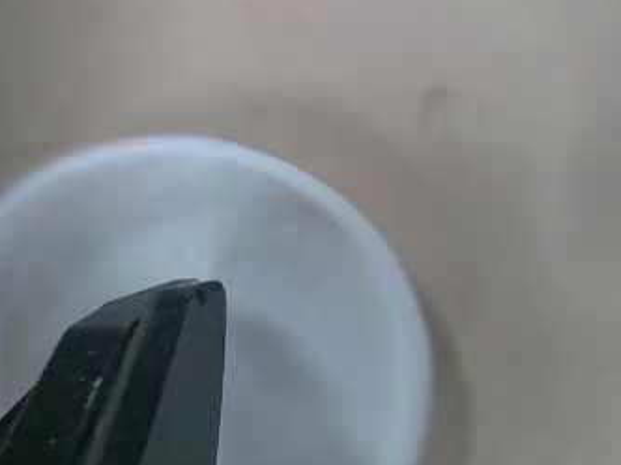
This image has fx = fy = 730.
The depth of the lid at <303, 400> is 10.3 centimetres.
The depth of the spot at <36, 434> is 6.4 centimetres.
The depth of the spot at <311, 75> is 10.7 centimetres.
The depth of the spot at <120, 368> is 7.1 centimetres.
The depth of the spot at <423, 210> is 10.5 centimetres.
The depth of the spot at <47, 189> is 10.4 centimetres.
